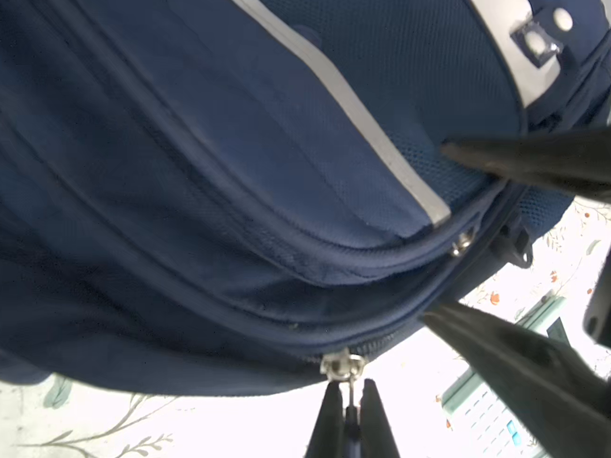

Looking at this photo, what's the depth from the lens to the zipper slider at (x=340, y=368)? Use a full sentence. The depth at the zipper slider at (x=340, y=368) is 8.5 cm.
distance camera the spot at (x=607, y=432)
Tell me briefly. The depth at the spot at (x=607, y=432) is 7.2 cm.
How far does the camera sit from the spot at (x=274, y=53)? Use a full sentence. The distance between the lens and the spot at (x=274, y=53) is 9.8 cm.
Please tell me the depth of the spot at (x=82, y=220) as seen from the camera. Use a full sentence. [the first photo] The camera sees the spot at (x=82, y=220) at a depth of 9.2 cm.
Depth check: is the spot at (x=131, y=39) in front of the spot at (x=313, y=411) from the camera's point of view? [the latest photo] Yes.
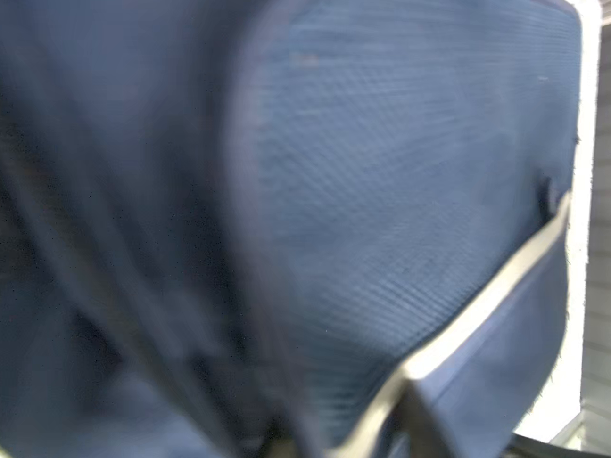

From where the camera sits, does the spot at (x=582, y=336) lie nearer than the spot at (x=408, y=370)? No.
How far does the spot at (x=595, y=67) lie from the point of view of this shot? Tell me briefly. The spot at (x=595, y=67) is at a depth of 49.4 cm.
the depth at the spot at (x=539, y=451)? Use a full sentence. In this image, the depth of the spot at (x=539, y=451) is roughly 12.3 cm.
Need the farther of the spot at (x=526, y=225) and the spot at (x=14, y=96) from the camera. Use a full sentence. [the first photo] Comparing the spot at (x=14, y=96) and the spot at (x=526, y=225), the more distant object is the spot at (x=526, y=225).
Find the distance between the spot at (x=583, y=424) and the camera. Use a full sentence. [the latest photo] Relative to the camera, the spot at (x=583, y=424) sits at a depth of 56.2 cm.
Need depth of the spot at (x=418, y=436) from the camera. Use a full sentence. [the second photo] From where the picture was taken, the spot at (x=418, y=436) is about 7.1 cm away.
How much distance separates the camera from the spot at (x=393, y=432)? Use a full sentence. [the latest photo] In camera coordinates, the spot at (x=393, y=432) has a depth of 8.3 cm.
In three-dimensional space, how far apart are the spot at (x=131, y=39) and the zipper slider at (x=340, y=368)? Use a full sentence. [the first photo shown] As the crow flies, the spot at (x=131, y=39) to the zipper slider at (x=340, y=368) is 9.9 cm.
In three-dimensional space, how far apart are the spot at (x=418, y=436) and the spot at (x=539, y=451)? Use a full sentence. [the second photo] distance from the spot at (x=418, y=436) to the spot at (x=539, y=451) is roughly 9.8 cm
